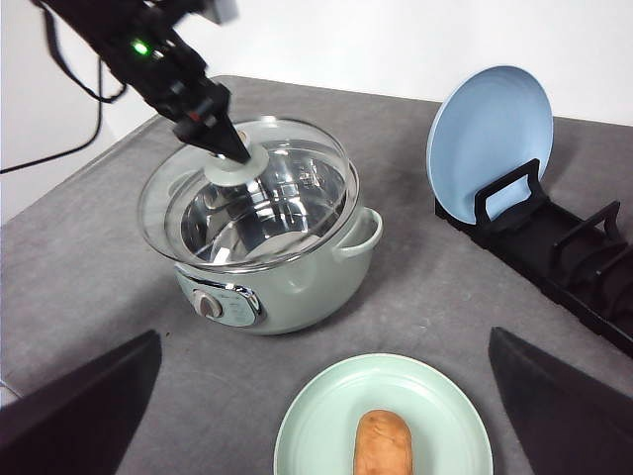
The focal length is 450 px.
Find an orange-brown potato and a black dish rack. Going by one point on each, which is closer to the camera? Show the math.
Orange-brown potato: at (383, 435), depth ≈ 40.4 cm
Black dish rack: at (579, 262), depth ≈ 52.3 cm
Depths: 40.4 < 52.3
Closer: orange-brown potato
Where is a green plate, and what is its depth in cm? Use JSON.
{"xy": [317, 430], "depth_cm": 45.6}
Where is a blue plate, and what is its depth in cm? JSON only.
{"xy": [493, 126], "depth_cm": 58.6}
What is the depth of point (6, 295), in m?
0.697
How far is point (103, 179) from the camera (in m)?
0.882
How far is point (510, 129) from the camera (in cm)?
59.7
